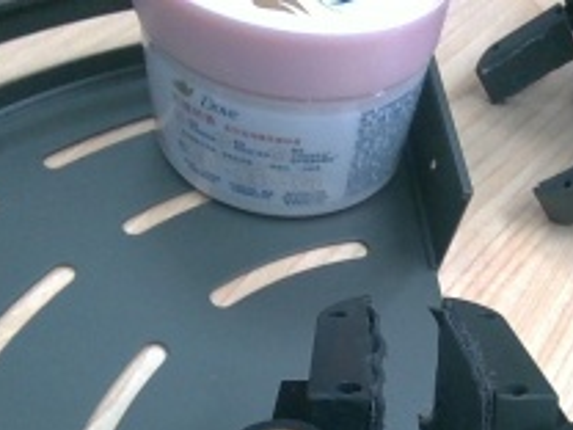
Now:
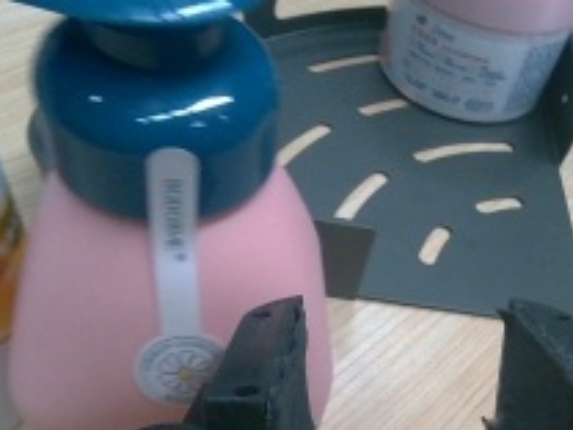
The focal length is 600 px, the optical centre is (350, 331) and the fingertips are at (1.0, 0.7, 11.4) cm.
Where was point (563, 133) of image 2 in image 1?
[438, 217]
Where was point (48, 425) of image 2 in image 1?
out of view
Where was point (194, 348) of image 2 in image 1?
out of view
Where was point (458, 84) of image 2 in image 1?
[264, 174]
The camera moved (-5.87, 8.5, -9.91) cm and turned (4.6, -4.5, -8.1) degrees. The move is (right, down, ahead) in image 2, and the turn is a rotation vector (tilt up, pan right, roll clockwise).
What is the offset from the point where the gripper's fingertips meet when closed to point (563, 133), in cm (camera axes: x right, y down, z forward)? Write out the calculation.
Same point in image 1: (438, 217)
Lens distortion: small
With the camera's turn undone = (438, 217) rotated by (-4.6, 4.5, 8.1) degrees = (497, 282)
Parallax in y = 282 − 133 = 149 px
Pixels from centre = 282 − 331 = -49 px
Depth = (focal length × move down − pixels from centre × move ahead) / parallax = (600 × 8.5 − (-49) × (-9.91)) / 149 = (5100 − 485.59) / 149 = 4614.41 / 149 = 31.0 cm
Right of the camera = (x − centre x) × depth / focal length = (563 − 350) × 31.0 / 600 = 11.0 cm
Down from the camera = (y − centre y) × depth / focal length = (133 − 331) × 31.0 / 600 = -10.2 cm
From the fingertips = (right, down, depth) − fingertips = (11.0, -10.2, 31.0) − (1.0, 0.7, 11.4) = (10.0, -10.9, 19.6) cm
Would the fingertips close on that exact spot? no
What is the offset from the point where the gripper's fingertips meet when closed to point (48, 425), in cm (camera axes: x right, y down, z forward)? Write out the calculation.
Same point in image 1: out of view, so can't triangulate
Depth ≈ 10.6 cm
Right of the camera = (x − centre x) × depth / focal length = (48 − 350) × 10.6 / 600 = -5.3 cm
Down from the camera = (y − centre y) × depth / focal length = (425 − 331) × 10.6 / 600 = 1.7 cm
From the fingertips = (right, down, depth) − fingertips = (-5.3, 1.7, 10.6) − (1.0, 0.7, 11.4) = (-6.3, 1.0, -0.8) cm
Would the fingertips close on that exact spot? no
